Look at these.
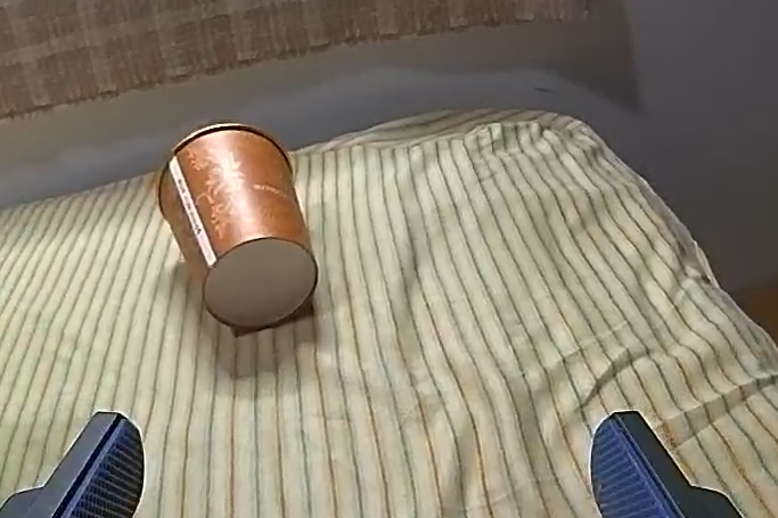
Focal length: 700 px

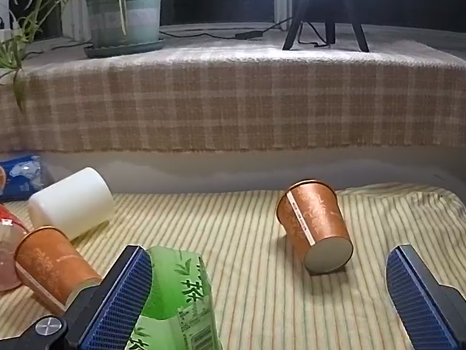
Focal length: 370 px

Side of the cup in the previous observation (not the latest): left.
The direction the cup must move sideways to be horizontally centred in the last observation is left.
